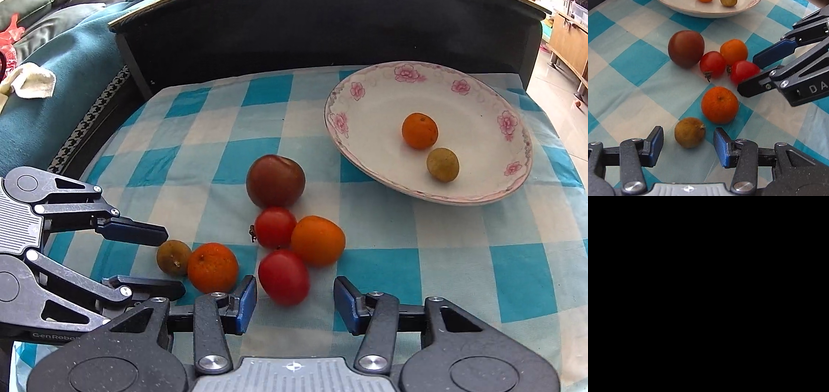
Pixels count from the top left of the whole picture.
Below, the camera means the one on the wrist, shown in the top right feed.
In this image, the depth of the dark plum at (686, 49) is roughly 18.5 cm.
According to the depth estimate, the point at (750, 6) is 23.3 cm from the camera.
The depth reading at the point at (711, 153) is 16.5 cm.
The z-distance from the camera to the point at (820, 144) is 17.8 cm.
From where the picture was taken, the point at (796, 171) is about 6.9 cm away.
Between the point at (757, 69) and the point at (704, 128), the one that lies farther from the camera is the point at (757, 69).
